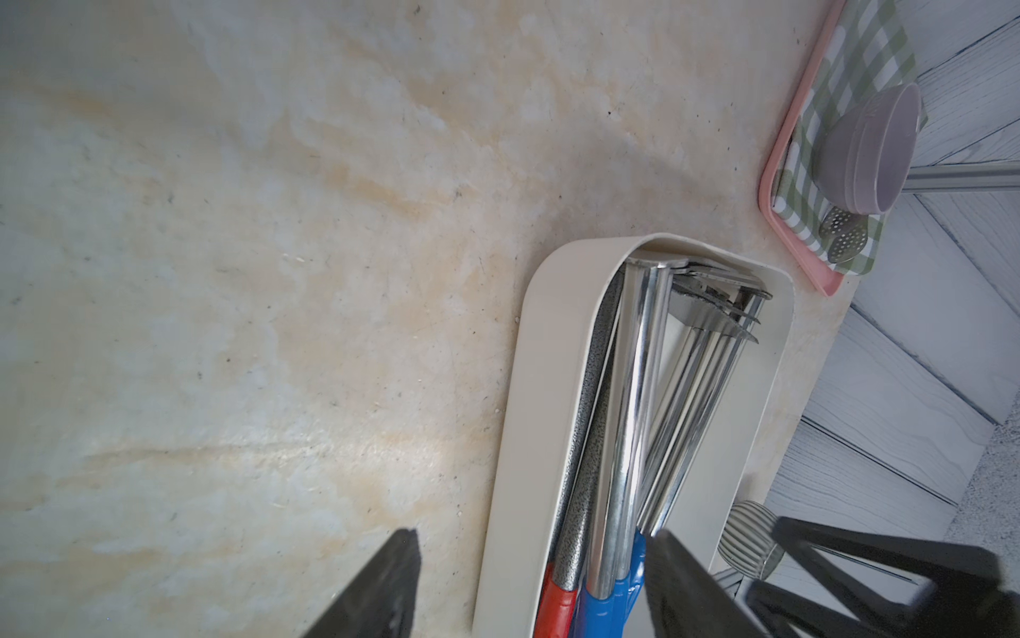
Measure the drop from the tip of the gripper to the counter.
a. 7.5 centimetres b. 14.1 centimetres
b
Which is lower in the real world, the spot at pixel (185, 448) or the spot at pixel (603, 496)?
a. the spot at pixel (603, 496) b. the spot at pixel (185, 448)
b
